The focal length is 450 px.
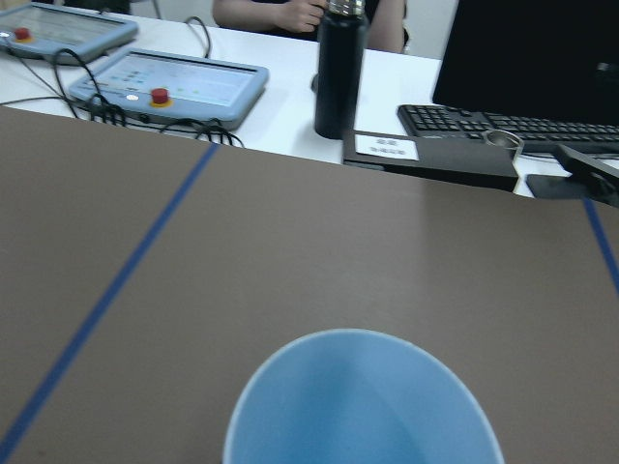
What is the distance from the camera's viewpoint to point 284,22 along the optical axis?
110.2 cm

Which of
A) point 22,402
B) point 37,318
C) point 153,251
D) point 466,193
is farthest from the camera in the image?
point 466,193

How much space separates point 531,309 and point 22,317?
0.38 metres

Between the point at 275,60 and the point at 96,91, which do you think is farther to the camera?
the point at 275,60

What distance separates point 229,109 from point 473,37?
15.11 inches

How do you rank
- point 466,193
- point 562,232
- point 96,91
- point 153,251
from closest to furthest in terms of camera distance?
1. point 153,251
2. point 562,232
3. point 466,193
4. point 96,91

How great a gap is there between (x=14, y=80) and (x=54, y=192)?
1.746 feet

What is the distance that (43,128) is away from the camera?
0.50m

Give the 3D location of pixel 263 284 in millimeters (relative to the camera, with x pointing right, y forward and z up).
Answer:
(-36, 352, -43)

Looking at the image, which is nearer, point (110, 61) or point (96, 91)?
point (96, 91)

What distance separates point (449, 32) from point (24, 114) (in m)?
0.50

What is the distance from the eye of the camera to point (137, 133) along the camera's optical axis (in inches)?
20.10

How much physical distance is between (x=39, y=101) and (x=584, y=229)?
0.82 m

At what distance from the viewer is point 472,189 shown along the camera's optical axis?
1.548 ft

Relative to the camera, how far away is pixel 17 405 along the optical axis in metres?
0.27

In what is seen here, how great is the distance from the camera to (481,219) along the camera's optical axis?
0.43 metres

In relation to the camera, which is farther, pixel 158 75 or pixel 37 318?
pixel 158 75

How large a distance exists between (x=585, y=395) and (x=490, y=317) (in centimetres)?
7.8

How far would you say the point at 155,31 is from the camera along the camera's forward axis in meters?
1.04

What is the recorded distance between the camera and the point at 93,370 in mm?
287

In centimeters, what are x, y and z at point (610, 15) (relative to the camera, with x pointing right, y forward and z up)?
(31.3, 46.1, 22.3)

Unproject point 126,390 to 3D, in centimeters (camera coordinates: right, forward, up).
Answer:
(-11.4, 27.8, -10.0)

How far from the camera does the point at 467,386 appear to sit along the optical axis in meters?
0.30
